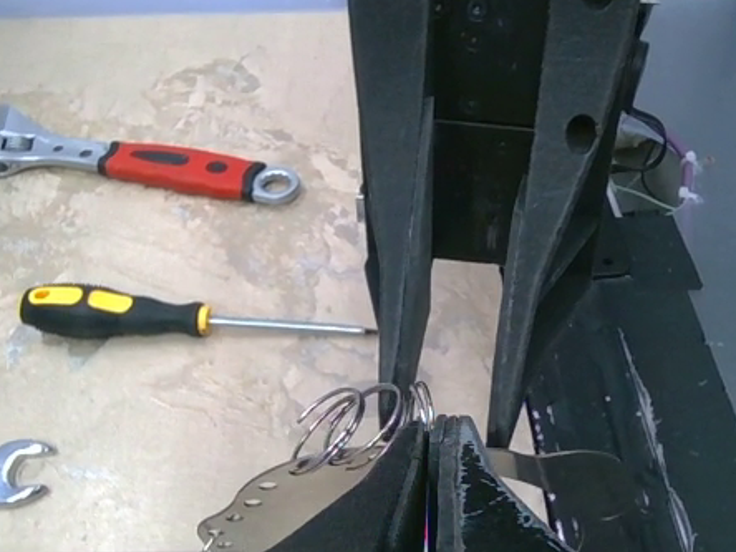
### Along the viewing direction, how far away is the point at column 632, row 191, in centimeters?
Roughly 47.2 cm.

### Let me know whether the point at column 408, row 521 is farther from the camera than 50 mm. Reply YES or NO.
YES

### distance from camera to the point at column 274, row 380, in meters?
I'd say 0.408 m.

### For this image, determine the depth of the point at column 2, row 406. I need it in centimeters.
It's roughly 41.1 cm from the lens.

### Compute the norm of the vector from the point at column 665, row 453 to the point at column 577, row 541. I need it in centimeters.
They're about 6.9 cm apart.

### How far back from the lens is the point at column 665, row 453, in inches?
Depth: 13.9 in.

